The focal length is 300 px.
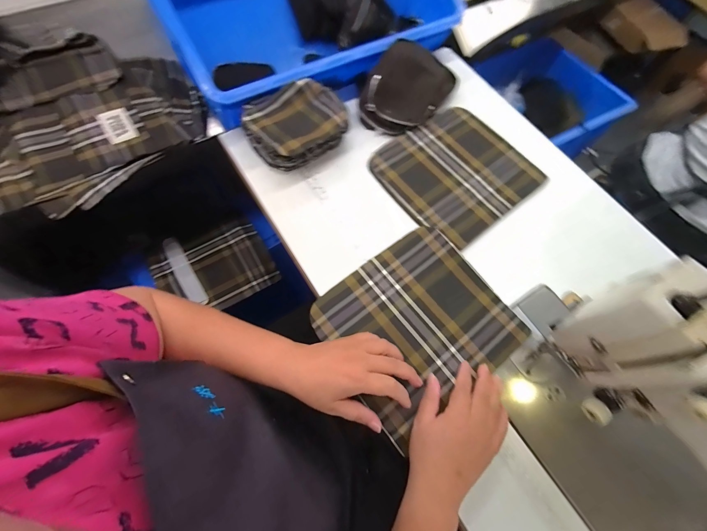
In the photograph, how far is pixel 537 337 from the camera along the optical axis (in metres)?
0.424

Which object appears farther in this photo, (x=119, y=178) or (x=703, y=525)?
(x=119, y=178)

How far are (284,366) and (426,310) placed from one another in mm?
211

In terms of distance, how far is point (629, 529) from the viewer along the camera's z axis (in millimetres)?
362

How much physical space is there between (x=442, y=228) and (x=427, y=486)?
13.38 inches

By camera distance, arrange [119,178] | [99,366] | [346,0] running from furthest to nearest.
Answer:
[346,0]
[119,178]
[99,366]

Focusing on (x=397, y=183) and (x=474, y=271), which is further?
(x=397, y=183)

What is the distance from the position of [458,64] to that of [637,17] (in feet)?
4.940

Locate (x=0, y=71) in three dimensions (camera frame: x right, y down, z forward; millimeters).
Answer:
(-606, -333, 518)

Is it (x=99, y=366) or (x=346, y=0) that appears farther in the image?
(x=346, y=0)

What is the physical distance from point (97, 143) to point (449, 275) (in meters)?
0.639

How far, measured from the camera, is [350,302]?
1.428 ft

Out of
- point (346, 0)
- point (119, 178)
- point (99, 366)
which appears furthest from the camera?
point (346, 0)

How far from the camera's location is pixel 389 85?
0.535m

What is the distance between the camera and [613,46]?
1.615 m

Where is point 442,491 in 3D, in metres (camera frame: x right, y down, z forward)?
(0.093, 0.236, 0.316)

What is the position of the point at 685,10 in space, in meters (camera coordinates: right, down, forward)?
(1.452, -1.117, 1.321)

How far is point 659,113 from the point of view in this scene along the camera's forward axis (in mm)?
1154

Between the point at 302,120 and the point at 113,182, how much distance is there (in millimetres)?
311

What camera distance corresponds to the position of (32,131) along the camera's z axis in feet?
1.686

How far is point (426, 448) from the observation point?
34.0cm

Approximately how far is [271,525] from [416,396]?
8.66 inches

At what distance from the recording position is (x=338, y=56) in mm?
516
